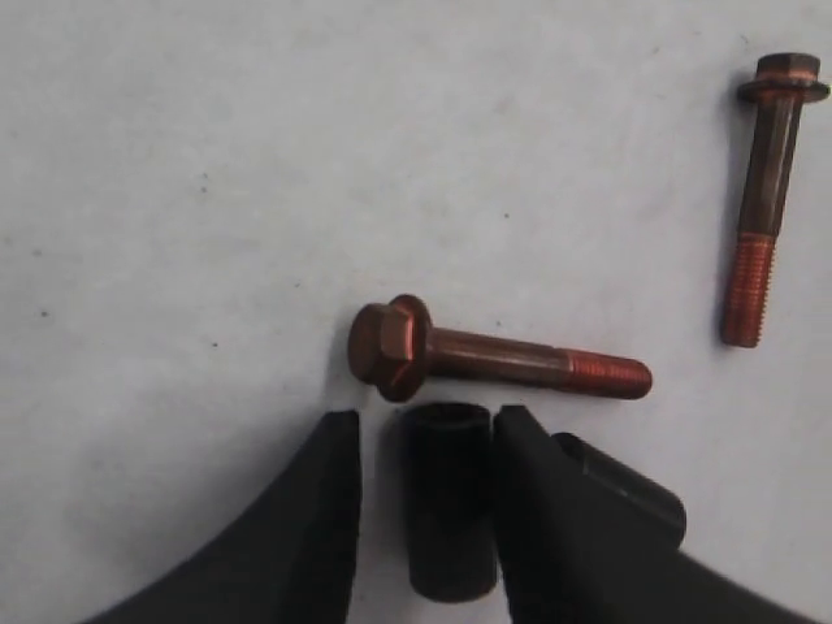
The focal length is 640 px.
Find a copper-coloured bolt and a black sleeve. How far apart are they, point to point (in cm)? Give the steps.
Copper-coloured bolt: pixel (501, 360), depth ≈ 12.9 cm
Black sleeve: pixel (449, 499), depth ≈ 11.5 cm
Gap across the image ≈ 2.6 cm
Depth gap = 12.9 − 11.5 = 1.4 cm
Total distance = √(gap across the image² + depth gap²) = √(2.6² + 1.4²) = 3.0 cm
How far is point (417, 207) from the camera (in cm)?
13.0
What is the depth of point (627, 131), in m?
0.151
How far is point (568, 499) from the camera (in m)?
0.085
